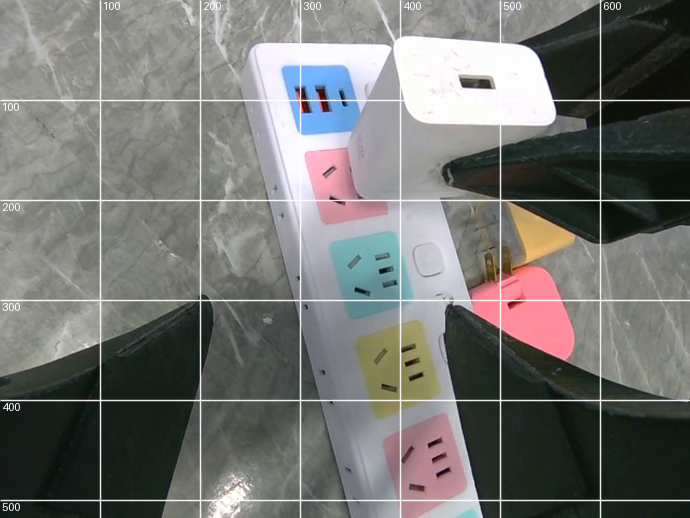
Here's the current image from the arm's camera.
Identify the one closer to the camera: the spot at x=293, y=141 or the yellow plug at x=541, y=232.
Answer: The spot at x=293, y=141
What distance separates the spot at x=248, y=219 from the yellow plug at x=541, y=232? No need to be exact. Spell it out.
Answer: Sixteen centimetres
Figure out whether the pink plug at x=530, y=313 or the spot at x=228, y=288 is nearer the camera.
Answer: The spot at x=228, y=288
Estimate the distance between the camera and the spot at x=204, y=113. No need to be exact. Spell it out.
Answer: Twenty centimetres
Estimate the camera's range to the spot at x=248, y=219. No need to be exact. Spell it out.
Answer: Twenty centimetres
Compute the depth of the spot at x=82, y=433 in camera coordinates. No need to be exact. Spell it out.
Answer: Eight centimetres
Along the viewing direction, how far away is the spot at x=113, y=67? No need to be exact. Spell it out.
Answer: Nineteen centimetres
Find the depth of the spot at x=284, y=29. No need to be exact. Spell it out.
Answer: Twenty-three centimetres
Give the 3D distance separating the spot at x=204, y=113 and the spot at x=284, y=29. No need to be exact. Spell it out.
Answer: Seven centimetres
